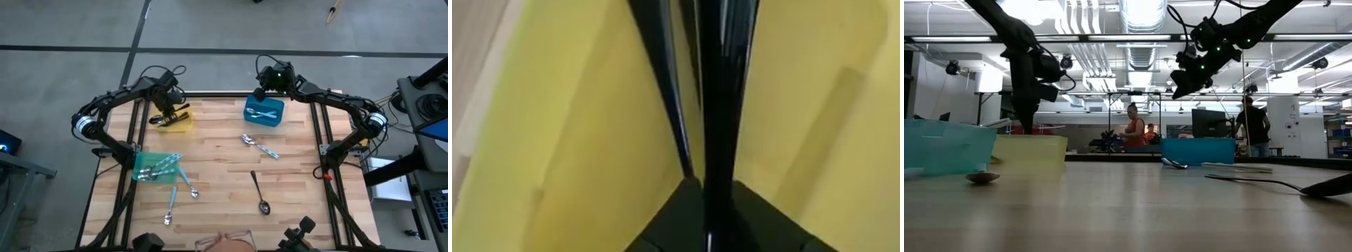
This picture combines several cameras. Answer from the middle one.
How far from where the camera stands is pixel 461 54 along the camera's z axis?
17.6 centimetres

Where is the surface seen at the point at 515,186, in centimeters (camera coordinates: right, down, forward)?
(-6.7, 2.6, 18.6)

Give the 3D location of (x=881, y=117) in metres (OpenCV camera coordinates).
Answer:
(0.085, -0.004, 0.185)

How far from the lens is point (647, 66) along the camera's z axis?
0.178 metres

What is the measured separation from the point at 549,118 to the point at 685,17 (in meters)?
0.068

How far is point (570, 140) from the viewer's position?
0.183 metres

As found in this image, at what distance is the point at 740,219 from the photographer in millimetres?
82

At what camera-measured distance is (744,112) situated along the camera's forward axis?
0.183 m

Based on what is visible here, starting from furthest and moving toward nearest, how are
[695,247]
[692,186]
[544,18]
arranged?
[544,18], [692,186], [695,247]

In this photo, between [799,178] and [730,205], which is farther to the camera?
[799,178]

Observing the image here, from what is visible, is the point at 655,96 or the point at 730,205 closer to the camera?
the point at 730,205

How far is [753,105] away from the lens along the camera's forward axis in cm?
18.2

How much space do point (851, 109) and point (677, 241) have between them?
135 millimetres

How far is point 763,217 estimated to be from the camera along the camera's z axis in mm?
83

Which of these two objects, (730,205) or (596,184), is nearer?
(730,205)

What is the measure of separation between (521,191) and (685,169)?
70 mm

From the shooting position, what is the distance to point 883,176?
0.622 feet

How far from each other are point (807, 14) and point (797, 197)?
0.076 metres

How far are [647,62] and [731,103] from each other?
0.095 meters

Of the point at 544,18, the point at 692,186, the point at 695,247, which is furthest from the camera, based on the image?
the point at 544,18

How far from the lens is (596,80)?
17.9 centimetres

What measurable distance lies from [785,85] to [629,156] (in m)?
0.070

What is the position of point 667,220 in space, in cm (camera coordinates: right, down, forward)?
(-0.1, 1.7, 8.1)
